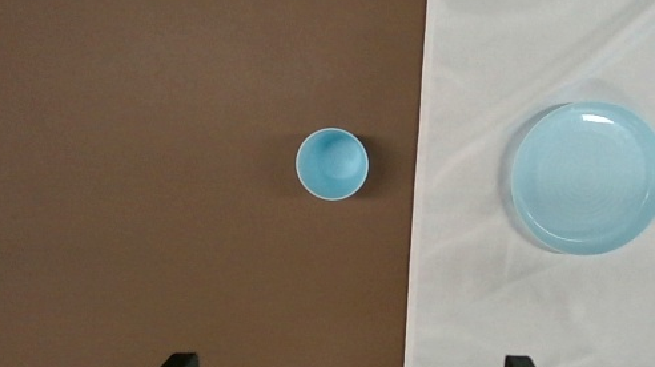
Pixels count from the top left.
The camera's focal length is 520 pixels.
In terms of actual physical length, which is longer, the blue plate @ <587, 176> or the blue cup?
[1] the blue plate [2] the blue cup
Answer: [1]
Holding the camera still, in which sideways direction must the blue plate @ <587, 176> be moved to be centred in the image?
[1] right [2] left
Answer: [2]
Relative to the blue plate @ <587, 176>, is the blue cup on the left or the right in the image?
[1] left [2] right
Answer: [1]
